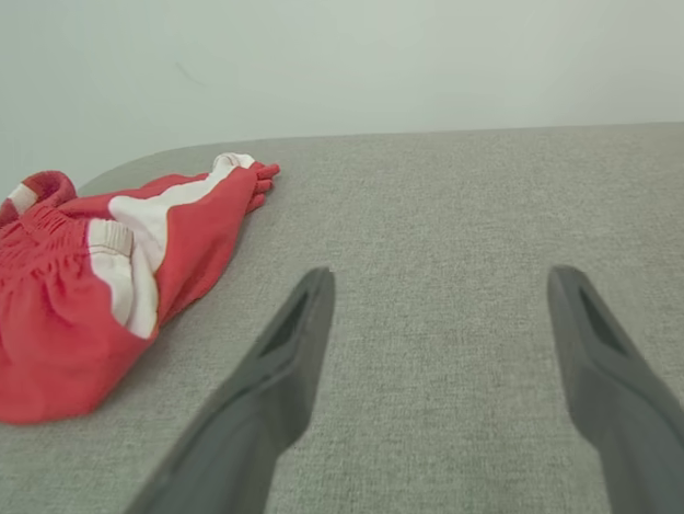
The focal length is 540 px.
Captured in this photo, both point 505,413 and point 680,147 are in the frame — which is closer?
point 505,413

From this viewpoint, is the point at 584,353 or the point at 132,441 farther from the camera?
the point at 132,441

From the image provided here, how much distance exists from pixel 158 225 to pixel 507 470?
0.669 feet

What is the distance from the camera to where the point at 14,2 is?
616 mm

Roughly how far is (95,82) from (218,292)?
468mm

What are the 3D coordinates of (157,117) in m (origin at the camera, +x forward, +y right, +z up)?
(0.655, -0.208, 0.160)

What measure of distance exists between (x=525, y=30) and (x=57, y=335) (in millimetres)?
495

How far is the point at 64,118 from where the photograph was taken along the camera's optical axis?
67.9 centimetres

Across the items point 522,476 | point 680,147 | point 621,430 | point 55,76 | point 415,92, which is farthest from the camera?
point 55,76

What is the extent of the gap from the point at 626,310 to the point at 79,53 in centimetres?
63.2

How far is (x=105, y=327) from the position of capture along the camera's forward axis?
0.225 metres

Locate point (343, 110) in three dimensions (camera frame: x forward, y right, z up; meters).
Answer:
(0.606, 0.004, 0.165)

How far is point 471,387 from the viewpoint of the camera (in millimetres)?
204

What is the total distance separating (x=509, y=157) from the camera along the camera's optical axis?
360 mm

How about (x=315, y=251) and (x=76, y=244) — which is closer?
(x=76, y=244)

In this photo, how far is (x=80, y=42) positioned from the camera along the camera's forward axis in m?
0.625

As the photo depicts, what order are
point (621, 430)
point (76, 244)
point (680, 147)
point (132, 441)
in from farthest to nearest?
point (680, 147) → point (76, 244) → point (132, 441) → point (621, 430)

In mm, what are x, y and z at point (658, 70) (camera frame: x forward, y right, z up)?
(515, 334, 200)

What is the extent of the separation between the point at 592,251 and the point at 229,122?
0.487 metres

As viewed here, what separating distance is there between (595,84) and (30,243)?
52.3cm

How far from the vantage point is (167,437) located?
219 mm

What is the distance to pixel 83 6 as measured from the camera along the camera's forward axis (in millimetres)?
603

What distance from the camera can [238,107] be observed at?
62.9 cm
